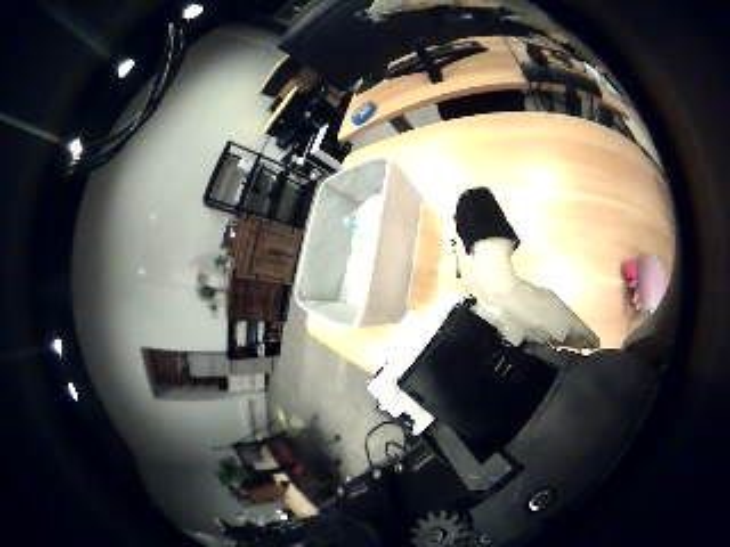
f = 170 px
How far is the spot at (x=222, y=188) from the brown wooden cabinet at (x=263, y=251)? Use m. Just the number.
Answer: 1.12
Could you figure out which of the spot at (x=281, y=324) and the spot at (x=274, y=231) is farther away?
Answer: spot at (x=281, y=324)
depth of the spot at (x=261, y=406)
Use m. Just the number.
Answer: 2.53
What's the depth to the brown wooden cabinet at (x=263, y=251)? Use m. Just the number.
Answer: 2.06
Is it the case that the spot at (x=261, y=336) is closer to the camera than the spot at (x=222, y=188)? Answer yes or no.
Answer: No
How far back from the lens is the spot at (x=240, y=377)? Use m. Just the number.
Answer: 2.35
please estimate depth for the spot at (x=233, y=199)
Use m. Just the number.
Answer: 1.95
